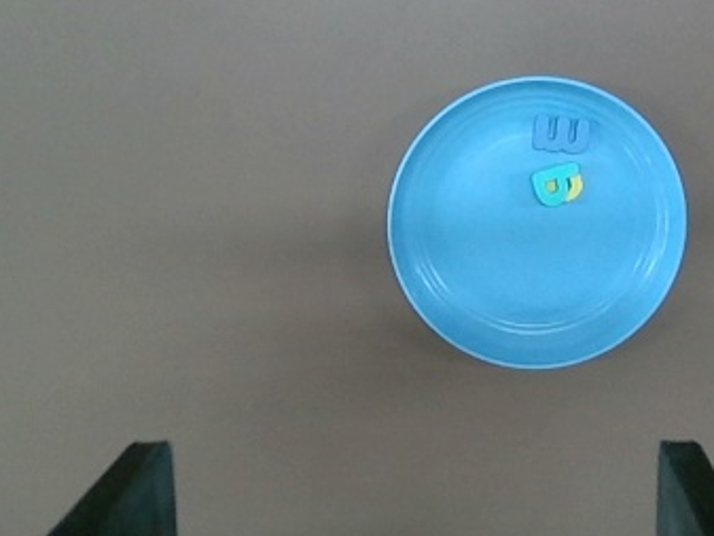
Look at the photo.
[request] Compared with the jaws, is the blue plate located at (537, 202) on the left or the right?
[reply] right
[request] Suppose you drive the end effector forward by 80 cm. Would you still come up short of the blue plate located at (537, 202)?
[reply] No.
